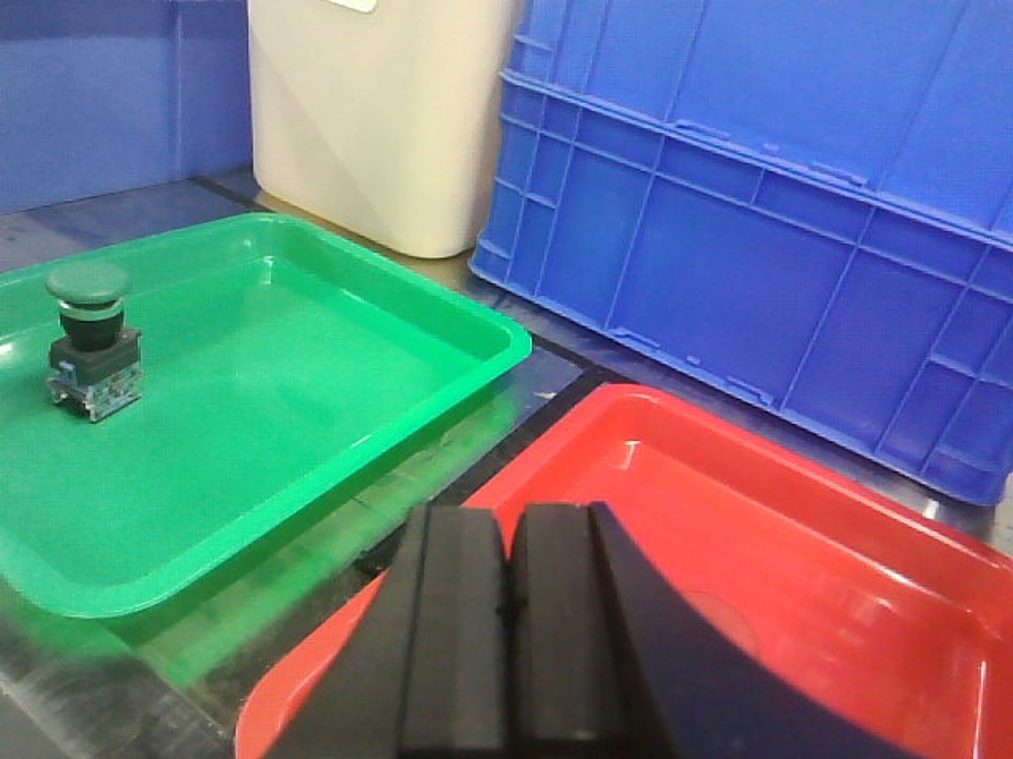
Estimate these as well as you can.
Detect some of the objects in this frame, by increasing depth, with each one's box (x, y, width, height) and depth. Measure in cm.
1. green push button: [46, 261, 85, 46], 38.2 cm
2. red plastic tray: [236, 386, 777, 373], 39.9 cm
3. blue plastic crate: [510, 0, 503, 242], 45.1 cm
4. blue plastic crate: [472, 74, 541, 430], 49.5 cm
5. green plastic tray: [0, 213, 530, 404], 50.1 cm
6. beige plastic container: [249, 0, 273, 258], 61.7 cm
7. blue plastic crate: [0, 0, 252, 213], 62.3 cm

